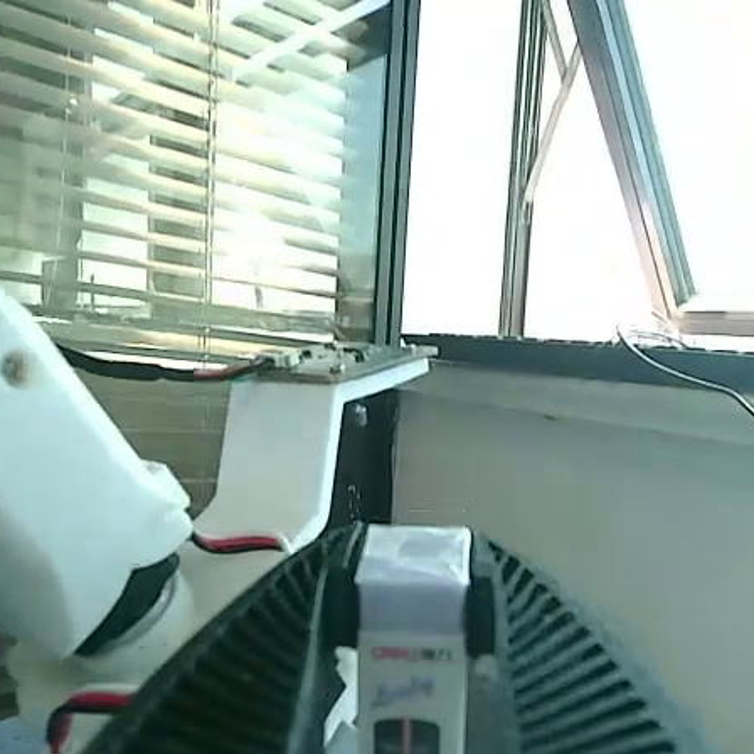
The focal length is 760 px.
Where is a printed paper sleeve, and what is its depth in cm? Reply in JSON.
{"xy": [411, 648], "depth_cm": 11.6}
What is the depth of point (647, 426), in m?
0.508
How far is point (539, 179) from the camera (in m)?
0.894
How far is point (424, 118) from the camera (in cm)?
78.3
